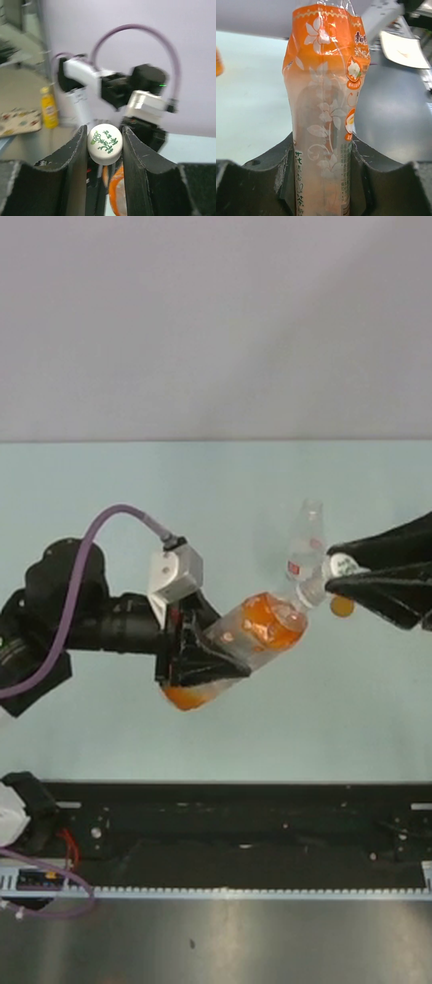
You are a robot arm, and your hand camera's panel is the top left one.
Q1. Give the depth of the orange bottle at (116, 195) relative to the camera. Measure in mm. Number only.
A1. 208

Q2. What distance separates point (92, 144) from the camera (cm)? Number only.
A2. 12.8

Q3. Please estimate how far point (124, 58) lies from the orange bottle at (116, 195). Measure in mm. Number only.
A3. 676

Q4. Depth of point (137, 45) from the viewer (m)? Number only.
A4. 0.758

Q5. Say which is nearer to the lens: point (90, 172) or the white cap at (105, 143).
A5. white cap at (105, 143)

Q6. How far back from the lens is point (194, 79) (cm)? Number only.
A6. 80.8

